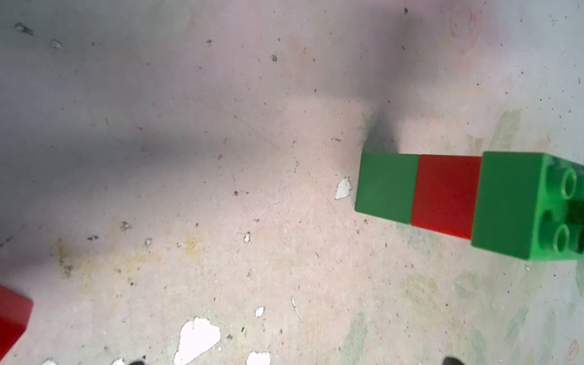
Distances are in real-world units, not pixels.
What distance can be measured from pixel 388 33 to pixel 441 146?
79mm

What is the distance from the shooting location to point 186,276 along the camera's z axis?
147 mm

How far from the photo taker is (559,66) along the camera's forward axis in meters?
0.301

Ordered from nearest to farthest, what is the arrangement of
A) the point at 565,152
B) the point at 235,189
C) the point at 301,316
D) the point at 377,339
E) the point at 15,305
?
the point at 15,305
the point at 235,189
the point at 301,316
the point at 377,339
the point at 565,152

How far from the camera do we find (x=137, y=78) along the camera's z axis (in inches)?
5.07

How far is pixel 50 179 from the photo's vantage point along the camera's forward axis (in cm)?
11.9

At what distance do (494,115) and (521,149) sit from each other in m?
0.049

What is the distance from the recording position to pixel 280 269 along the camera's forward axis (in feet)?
0.560

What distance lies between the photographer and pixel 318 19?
166 mm

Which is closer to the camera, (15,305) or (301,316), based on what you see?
(15,305)

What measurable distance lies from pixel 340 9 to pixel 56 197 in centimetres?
14.7

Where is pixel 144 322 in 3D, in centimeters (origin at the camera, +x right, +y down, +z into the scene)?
(-5.9, 5.2, 14.1)

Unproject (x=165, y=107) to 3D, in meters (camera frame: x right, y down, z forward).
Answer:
(-0.050, -0.028, 0.135)

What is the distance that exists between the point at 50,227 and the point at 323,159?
4.63 inches

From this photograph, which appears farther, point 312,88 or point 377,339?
point 377,339

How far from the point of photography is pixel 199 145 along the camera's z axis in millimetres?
144

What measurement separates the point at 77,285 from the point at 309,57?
132mm

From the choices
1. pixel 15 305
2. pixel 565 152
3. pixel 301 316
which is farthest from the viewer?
pixel 565 152

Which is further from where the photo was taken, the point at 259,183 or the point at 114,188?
the point at 259,183

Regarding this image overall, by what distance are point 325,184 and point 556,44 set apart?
0.268m

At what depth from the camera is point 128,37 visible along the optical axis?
12.6 centimetres

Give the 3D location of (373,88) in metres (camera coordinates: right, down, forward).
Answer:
(0.045, -0.049, 0.189)

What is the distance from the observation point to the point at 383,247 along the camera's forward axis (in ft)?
0.677
